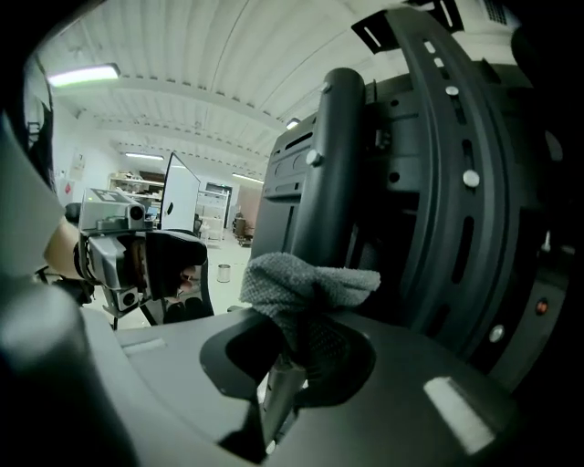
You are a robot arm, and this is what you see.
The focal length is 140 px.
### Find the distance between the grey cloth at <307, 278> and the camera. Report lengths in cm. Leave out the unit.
8.6

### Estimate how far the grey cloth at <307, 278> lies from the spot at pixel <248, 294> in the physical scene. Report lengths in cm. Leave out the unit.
3.9

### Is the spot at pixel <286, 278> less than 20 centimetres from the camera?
Yes.

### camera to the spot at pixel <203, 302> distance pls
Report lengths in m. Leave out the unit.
0.746

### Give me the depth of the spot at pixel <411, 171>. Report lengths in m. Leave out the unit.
0.085

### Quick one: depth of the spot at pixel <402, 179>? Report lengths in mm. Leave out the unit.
91

